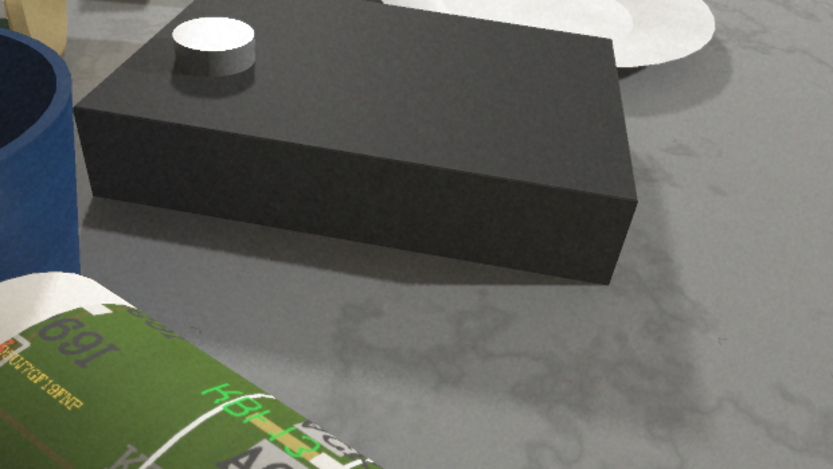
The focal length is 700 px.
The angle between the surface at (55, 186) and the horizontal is 82°.
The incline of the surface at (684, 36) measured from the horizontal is 11°.
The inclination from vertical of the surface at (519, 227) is 0°.
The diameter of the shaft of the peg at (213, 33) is 0.029 metres.
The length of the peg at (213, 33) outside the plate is 0.010 metres.
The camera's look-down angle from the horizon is 40°.
